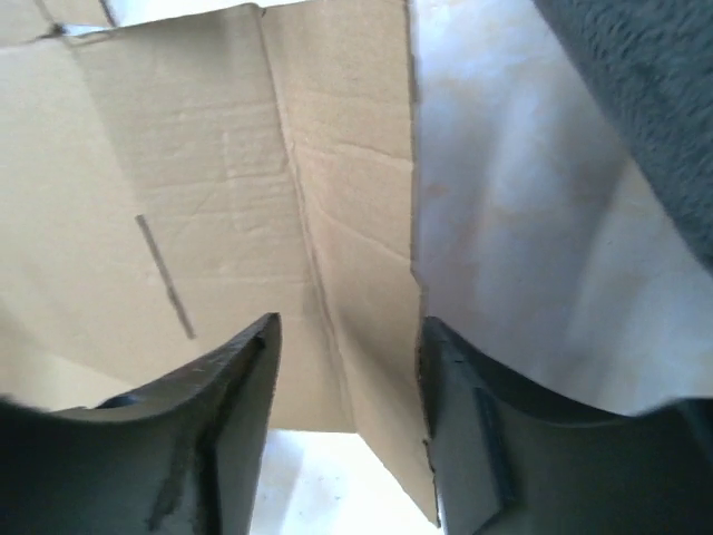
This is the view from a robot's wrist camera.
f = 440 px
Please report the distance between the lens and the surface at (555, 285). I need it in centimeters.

17.5

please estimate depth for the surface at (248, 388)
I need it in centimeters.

9.2

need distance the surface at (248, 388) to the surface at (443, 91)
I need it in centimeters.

18.9

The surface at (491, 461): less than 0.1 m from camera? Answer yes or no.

Yes.

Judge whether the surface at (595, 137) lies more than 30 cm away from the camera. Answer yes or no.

No.

